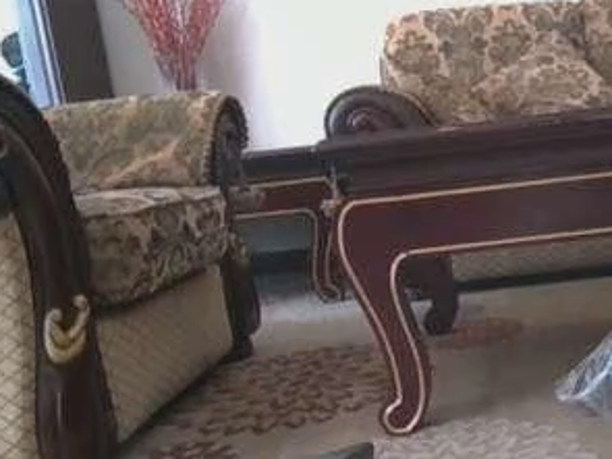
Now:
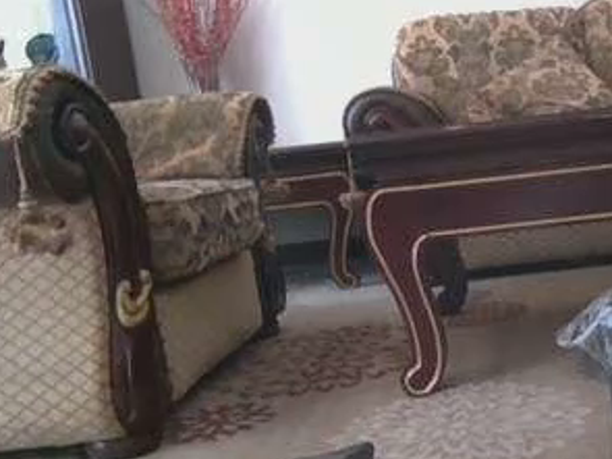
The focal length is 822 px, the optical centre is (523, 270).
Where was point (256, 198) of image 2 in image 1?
[222, 208]
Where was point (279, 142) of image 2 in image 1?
[254, 145]
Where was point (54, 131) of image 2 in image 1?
out of view
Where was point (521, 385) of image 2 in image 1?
[516, 422]
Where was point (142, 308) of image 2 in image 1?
[76, 340]
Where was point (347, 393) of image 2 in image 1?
[319, 430]
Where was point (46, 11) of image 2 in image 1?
[10, 6]
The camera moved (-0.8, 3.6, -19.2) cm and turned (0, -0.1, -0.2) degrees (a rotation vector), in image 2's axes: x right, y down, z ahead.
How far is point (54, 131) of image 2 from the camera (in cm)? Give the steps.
Match in image 1: out of view, so can't triangulate
Estimated depth ≈ 123.2 cm
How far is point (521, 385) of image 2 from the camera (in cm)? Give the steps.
Match in image 1: (516, 422)
Lens distortion: small
With the camera's turn undone = (516, 422) rotated by (0, 0.1, 0.2) degrees = (517, 422)
Parallax in y = 422 − 385 = 37 px
Pixels from centre = 422 − 270 = 152 px
Depth = (focal length × move down − pixels from centre × move ahead) ÷ parallax = (822 × 3.6 − 152 × (-19.2)) ÷ 37 = (2959.2 − (-2918.4)) ÷ 37 = 5877.6 ÷ 37 = 158.9 cm
